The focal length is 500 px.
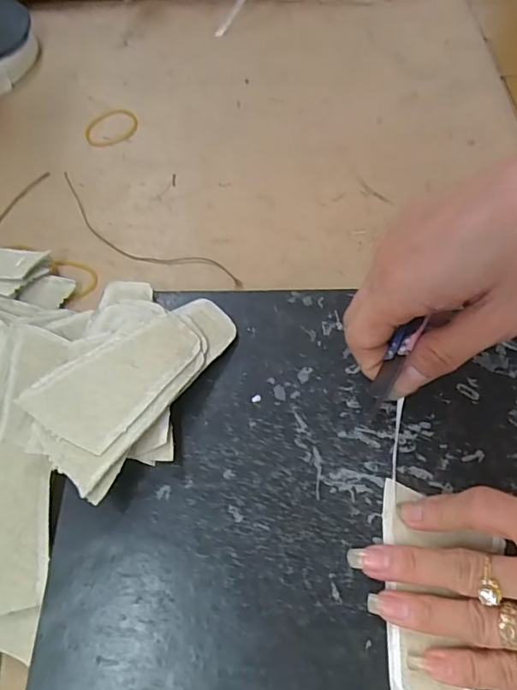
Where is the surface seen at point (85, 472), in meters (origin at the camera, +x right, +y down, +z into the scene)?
(-0.081, 0.059, 0.233)

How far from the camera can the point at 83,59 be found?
1.485 ft

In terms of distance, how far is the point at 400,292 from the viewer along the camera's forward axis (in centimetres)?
20.9

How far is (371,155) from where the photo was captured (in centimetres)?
38.5

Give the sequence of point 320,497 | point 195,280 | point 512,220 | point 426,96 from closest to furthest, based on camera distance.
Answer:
point 512,220 < point 320,497 < point 195,280 < point 426,96

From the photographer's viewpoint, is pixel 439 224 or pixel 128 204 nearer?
pixel 439 224

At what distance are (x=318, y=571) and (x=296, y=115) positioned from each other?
0.346 metres

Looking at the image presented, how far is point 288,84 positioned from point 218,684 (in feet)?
1.395

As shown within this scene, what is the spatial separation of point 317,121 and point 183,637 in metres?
0.368

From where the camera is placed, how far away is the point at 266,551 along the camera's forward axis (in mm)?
237

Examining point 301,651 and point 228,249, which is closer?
point 301,651

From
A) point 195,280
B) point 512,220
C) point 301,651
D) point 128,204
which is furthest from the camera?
point 128,204

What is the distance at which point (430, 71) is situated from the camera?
427mm

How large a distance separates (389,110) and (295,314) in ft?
0.733

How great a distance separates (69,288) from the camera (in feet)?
1.071

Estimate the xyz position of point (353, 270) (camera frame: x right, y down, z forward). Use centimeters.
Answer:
(6.4, -5.0, 33.6)

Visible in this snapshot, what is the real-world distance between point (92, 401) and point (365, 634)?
0.544 feet

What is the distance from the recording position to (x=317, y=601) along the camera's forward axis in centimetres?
22.6

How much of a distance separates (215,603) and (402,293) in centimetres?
16.1

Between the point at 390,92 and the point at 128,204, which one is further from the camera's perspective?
the point at 390,92

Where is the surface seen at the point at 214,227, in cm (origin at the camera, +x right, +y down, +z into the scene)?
(-3.1, -8.3, 35.4)

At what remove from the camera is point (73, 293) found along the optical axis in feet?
1.086

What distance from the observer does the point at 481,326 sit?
20.8cm
